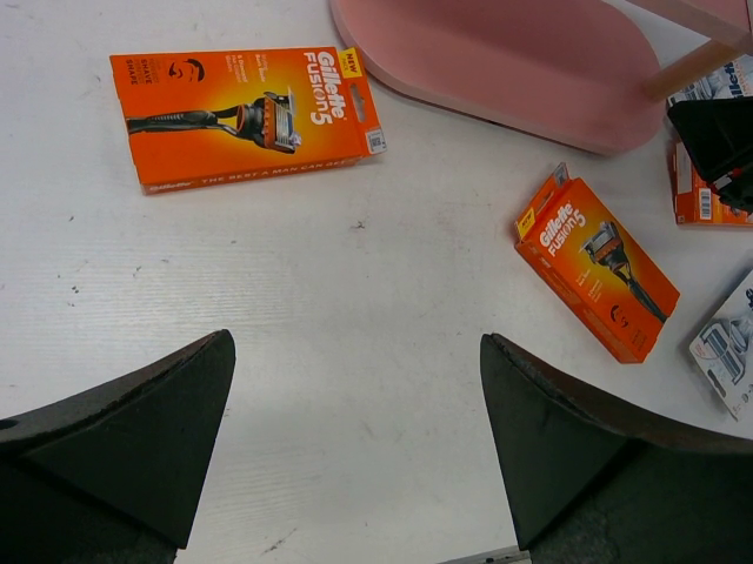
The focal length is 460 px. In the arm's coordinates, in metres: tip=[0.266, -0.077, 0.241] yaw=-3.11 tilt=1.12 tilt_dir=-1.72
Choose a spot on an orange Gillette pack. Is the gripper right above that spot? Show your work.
Orange Gillette pack: at (573, 241)
Spot straight below the gripper: (268, 362)
Offset right in the image ≈ 0.283 m
Offset up in the image ≈ 0.123 m
Image right, in the arm's axes = (cos(yaw), sin(yaw)) = (cos(-3.11), sin(-3.11)) = (-1.000, -0.032)
Image up, in the arm's axes = (-sin(yaw), cos(yaw)) = (0.032, -1.000)
Move = offset right × image right + offset up × image up = 0.283 × (-1.000, -0.032) + 0.123 × (0.032, -1.000) = (-0.279, -0.132) m
Goal = tip + move = (0.266, -0.077) + (-0.279, -0.132) = (-0.013, -0.209) m
Length of the move = √((-0.279)² + (-0.132)²) = 0.309 m
Lined up (within 0.02 m)? 0.309 ≥ 0.02, so no
